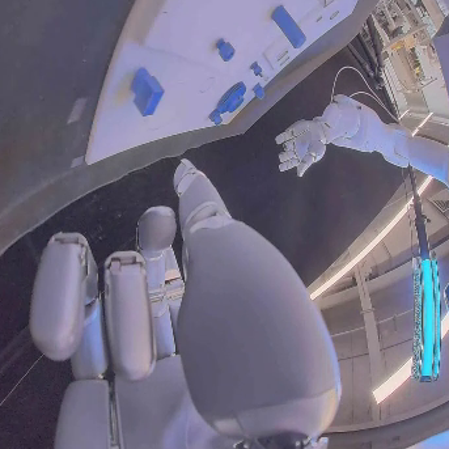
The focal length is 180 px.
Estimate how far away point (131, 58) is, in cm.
9.0
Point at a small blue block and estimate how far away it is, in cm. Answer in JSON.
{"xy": [147, 90], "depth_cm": 10.7}
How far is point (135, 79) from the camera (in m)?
0.107
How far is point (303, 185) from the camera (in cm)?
109.9
